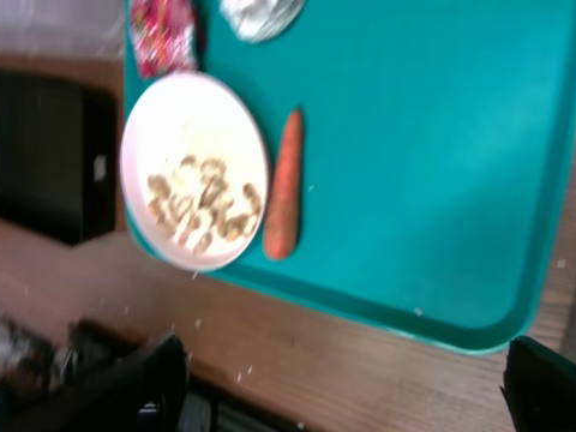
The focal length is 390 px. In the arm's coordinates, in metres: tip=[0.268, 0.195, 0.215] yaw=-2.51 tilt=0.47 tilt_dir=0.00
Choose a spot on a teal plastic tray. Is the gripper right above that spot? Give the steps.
Teal plastic tray: pixel (435, 85)
Spot straight below the gripper: (456, 219)
Error right in the picture ≈ -0.020 m
Error up in the picture ≈ 0.099 m
Picture right, in the arm's axes = (cos(yaw), sin(yaw)) = (cos(-2.51), sin(-2.51)) = (-0.807, -0.590)
Picture up, in the arm's axes = (-sin(yaw), cos(yaw)) = (0.590, -0.807)
Move = error right × picture right + error up × picture up = -0.020 × (-0.807, -0.590) + 0.099 × (0.590, -0.807) = (0.075, -0.068) m
New position = tip + move = (0.268, 0.195) + (0.075, -0.068) = (0.343, 0.127) m
Length of the move = √(0.075² + (-0.068)²) = 0.101 m
Lined up (within 0.02 m)? 0.101 ≥ 0.02, so no
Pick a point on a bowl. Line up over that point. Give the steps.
Bowl: pixel (189, 115)
Spot straight below the gripper: (456, 219)
Error right in the picture ≈ -0.253 m
Error up in the picture ≈ 0.084 m
Picture right, in the arm's axes = (cos(yaw), sin(yaw)) = (cos(-2.51), sin(-2.51)) = (-0.807, -0.590)
Picture up, in the arm's axes = (-sin(yaw), cos(yaw)) = (0.590, -0.807)
Move = error right × picture right + error up × picture up = -0.253 × (-0.807, -0.590) + 0.084 × (0.590, -0.807) = (0.254, 0.081) m
New position = tip + move = (0.268, 0.195) + (0.254, 0.081) = (0.522, 0.276) m
Length of the move = √(0.254² + 0.081²) = 0.267 m
Already lined up (within 0.02 m)? 0.267 ≥ 0.02, so no
